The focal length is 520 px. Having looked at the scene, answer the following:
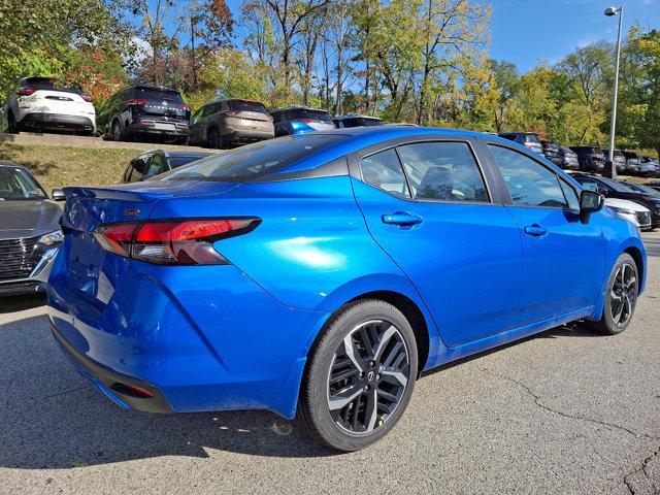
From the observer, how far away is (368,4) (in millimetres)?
28984

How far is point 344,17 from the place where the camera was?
32.3 meters

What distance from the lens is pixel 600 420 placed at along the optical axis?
297 centimetres

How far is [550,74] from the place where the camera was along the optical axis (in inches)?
1903

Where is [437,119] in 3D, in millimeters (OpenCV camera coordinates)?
(7024, -8368, 34156)

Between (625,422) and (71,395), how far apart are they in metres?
3.28

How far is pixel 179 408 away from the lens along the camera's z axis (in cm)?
221

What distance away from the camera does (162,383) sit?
2.12 m

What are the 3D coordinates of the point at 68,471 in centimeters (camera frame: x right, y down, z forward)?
(-122, 104, 244)

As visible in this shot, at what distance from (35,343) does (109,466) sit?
2.14 m

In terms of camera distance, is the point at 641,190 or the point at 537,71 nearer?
the point at 641,190

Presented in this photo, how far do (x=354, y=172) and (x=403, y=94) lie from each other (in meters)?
30.3

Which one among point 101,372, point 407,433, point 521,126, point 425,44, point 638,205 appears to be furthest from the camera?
point 521,126

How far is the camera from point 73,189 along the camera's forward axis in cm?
278

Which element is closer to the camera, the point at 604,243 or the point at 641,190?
the point at 604,243

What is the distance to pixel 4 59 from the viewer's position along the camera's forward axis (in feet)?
33.7

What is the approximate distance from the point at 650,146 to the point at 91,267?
4145 centimetres

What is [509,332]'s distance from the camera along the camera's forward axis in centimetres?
342

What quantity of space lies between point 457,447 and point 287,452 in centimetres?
87

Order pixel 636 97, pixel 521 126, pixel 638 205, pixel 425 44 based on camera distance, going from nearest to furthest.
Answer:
pixel 638 205 → pixel 425 44 → pixel 636 97 → pixel 521 126

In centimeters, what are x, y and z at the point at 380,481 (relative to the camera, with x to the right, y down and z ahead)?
(23, 106, 238)

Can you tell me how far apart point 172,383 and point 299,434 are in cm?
93

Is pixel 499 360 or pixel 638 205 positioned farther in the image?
pixel 638 205
